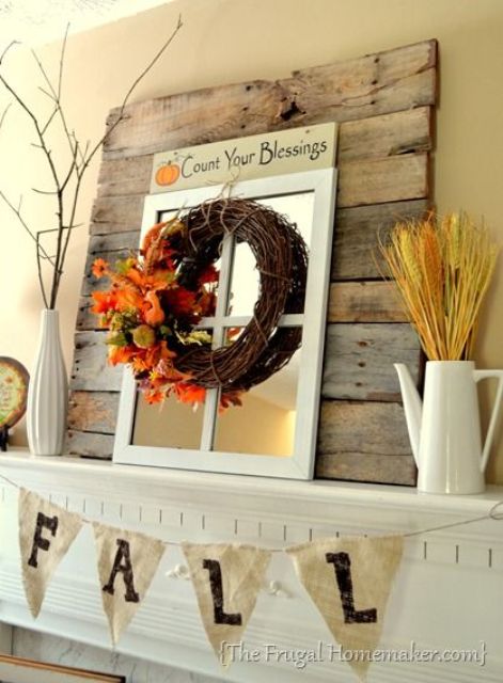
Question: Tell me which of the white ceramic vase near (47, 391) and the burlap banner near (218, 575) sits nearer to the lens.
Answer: The burlap banner.

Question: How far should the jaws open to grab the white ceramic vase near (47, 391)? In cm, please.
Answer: 9 centimeters.

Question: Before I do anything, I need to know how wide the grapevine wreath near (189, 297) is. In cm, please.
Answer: 47 centimeters.

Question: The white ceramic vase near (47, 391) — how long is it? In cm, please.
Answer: 32 centimeters.

